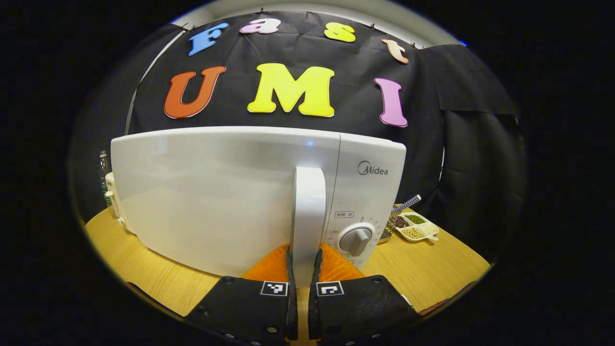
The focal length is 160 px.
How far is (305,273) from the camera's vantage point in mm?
113

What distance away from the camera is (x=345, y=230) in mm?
132

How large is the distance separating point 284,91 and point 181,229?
0.612 metres

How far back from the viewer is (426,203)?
26.94 inches

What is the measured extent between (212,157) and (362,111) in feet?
2.037

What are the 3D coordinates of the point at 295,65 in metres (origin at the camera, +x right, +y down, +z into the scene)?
(-0.042, -0.543, 0.506)

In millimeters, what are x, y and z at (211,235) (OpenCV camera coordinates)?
(-96, 71, 125)

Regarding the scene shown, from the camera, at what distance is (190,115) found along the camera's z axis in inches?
18.02

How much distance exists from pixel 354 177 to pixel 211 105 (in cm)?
64.1

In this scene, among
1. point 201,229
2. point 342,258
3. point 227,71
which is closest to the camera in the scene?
point 342,258

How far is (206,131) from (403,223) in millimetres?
486

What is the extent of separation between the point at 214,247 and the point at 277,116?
545 mm

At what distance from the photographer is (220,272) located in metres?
0.146

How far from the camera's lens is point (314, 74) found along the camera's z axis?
0.526 metres

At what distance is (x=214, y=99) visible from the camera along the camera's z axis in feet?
1.558

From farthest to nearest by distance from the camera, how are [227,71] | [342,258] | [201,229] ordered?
[227,71] → [201,229] → [342,258]

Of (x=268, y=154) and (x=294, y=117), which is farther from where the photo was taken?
(x=294, y=117)

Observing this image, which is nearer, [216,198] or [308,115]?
[216,198]

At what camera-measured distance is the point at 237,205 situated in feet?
0.387

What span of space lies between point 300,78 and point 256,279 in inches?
27.59

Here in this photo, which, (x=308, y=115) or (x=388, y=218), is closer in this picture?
(x=388, y=218)

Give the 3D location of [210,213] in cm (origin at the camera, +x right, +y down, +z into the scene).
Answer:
(-8.7, 4.0, 11.8)

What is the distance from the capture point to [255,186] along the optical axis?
0.116 meters
